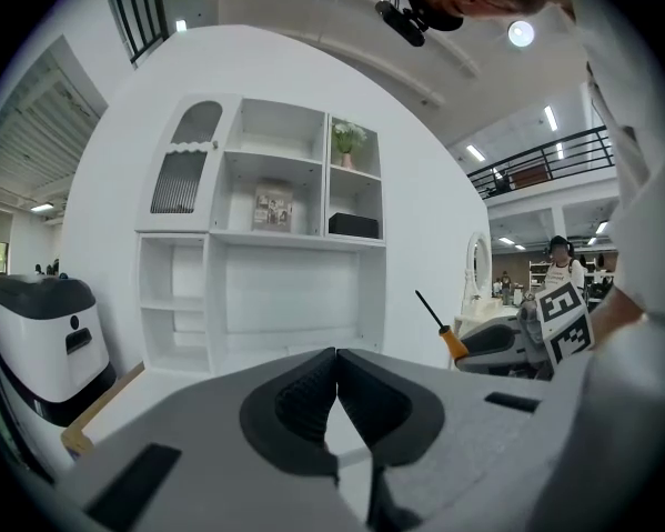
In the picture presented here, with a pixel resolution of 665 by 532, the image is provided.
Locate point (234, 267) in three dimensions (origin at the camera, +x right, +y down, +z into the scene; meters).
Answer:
(-0.448, 0.004, 0.705)

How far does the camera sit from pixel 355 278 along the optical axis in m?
0.914

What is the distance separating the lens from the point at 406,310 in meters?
1.018

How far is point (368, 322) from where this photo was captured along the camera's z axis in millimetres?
807

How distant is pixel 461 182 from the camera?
1409 millimetres

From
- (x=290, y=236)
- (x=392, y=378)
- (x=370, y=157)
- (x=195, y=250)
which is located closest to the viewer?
(x=392, y=378)

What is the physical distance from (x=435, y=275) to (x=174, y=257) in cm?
159.4

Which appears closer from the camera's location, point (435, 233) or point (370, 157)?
point (370, 157)

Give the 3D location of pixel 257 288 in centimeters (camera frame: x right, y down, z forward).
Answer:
(-35.3, 10.3, 73.9)

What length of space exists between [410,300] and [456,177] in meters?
1.422

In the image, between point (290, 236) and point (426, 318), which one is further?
point (426, 318)

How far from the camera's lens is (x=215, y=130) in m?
0.448

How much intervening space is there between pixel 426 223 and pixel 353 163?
27.66 inches

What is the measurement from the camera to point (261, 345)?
71.7cm

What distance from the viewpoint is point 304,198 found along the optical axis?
0.810 meters

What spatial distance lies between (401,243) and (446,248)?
537mm

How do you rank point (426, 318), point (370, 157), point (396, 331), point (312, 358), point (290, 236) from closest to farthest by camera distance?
point (312, 358) < point (290, 236) < point (370, 157) < point (396, 331) < point (426, 318)

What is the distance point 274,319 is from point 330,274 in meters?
0.356

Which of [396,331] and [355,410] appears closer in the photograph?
[355,410]

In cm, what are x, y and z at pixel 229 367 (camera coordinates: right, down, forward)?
(-39.9, 39.1, 52.7)

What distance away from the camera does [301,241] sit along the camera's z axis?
0.628 metres

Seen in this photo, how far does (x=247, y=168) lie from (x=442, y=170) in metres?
1.596

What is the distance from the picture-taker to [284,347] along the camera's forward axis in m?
0.755
